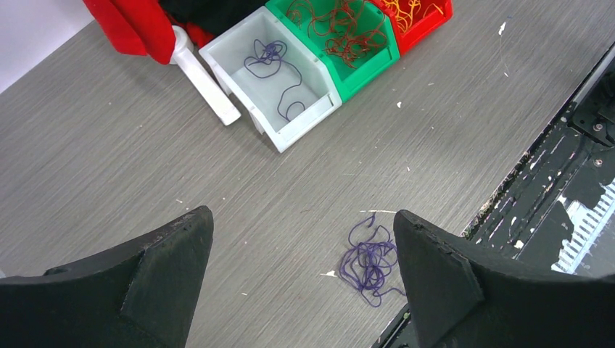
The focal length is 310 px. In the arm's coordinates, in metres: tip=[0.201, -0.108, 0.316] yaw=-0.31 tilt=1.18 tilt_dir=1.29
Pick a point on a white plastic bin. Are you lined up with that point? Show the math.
White plastic bin: pixel (225, 54)
Going straight down, the gripper lands at: (317, 254)
Gap right in the image ≈ -0.134 m
Gap up in the image ≈ 0.288 m
Image right, in the arm's axes = (cos(yaw), sin(yaw)) = (cos(-0.31), sin(-0.31)) = (0.952, -0.305)
Image up, in the arm's axes = (-sin(yaw), cos(yaw)) = (0.305, 0.952)
Move = gap right * image right + gap up * image up = -0.134 * (0.952, -0.305) + 0.288 * (0.305, 0.952) = (-0.040, 0.315) m
Target = tip + move = (0.201, -0.108) + (-0.040, 0.315) = (0.161, 0.207) m
Distance to move = sqrt((-0.040)^2 + 0.315^2) = 0.318 m
Lined up (within 0.02 m)? 0.318 >= 0.02, so no
